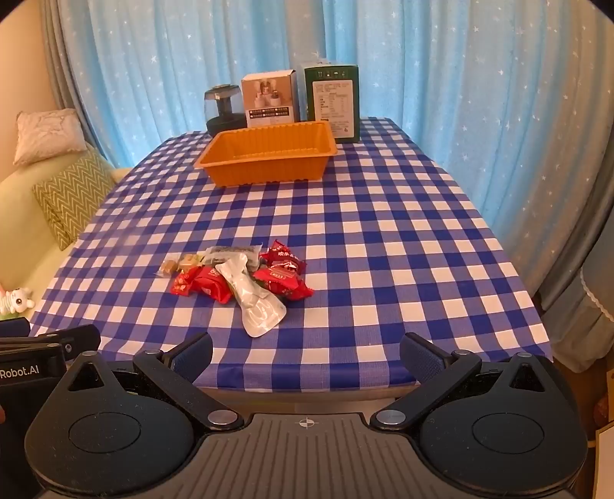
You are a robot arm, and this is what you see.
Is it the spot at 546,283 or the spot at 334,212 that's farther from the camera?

The spot at 546,283

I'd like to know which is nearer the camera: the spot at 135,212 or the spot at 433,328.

The spot at 433,328

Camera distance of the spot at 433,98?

793 millimetres

